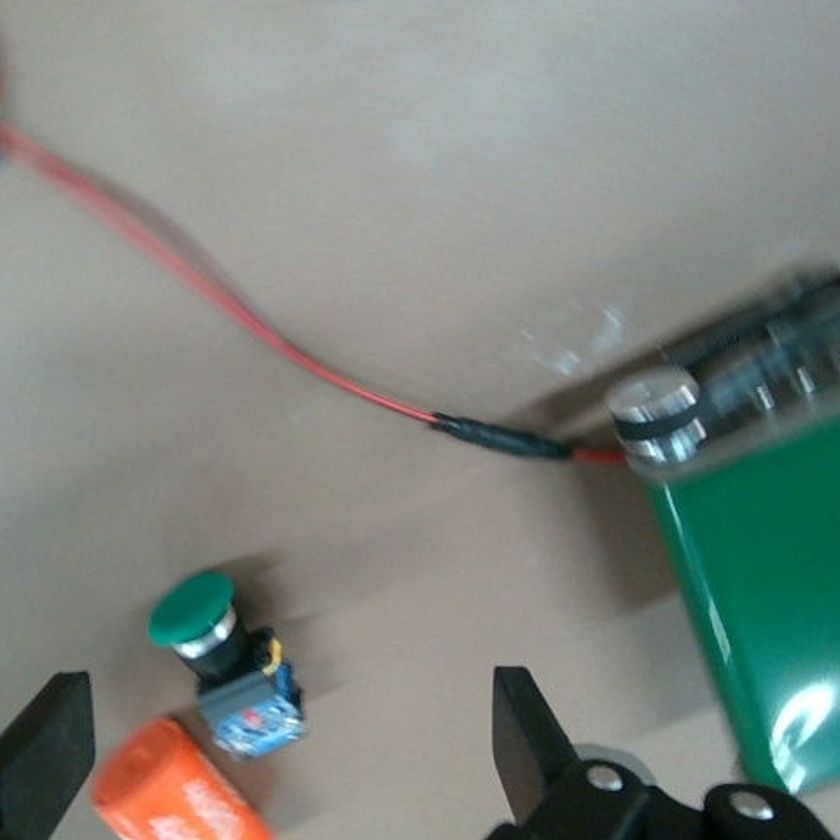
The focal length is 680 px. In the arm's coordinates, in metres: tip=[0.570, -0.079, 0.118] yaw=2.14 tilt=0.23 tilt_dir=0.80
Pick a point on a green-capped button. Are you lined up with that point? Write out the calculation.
Green-capped button: at (196, 604)
Going straight down, the gripper lands at: (297, 484)
Offset right in the image ≈ -0.043 m
Offset up in the image ≈ -0.044 m
Image right, in the arm's axes = (cos(yaw), sin(yaw)) = (cos(2.14), sin(2.14)) = (-0.539, 0.842)
Image up, in the arm's axes = (-sin(yaw), cos(yaw)) = (-0.842, -0.539)
Move = offset right × image right + offset up × image up = -0.043 × (-0.539, 0.842) + (-0.044) × (-0.842, -0.539) = (0.060, -0.012) m
Goal = tip + move = (0.570, -0.079) + (0.060, -0.012) = (0.630, -0.091) m
Length of the move = √(0.060² + (-0.012)²) = 0.061 m
Lined up (within 0.02 m)? 0.061 ≥ 0.02, so no
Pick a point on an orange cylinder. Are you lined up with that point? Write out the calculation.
Orange cylinder: at (156, 788)
Going straight down, the gripper lands at: (297, 484)
Offset right in the image ≈ -0.064 m
Offset up in the image ≈ -0.120 m
Image right, in the arm's axes = (cos(yaw), sin(yaw)) = (cos(2.14), sin(2.14)) = (-0.539, 0.842)
Image up, in the arm's axes = (-sin(yaw), cos(yaw)) = (-0.842, -0.539)
Move = offset right × image right + offset up × image up = -0.064 × (-0.539, 0.842) + (-0.120) × (-0.842, -0.539) = (0.136, 0.011) m
Goal = tip + move = (0.570, -0.079) + (0.136, 0.011) = (0.706, -0.068) m
Length of the move = √(0.136² + 0.011²) = 0.136 m
Lined up (within 0.02 m)? 0.136 ≥ 0.02, so no
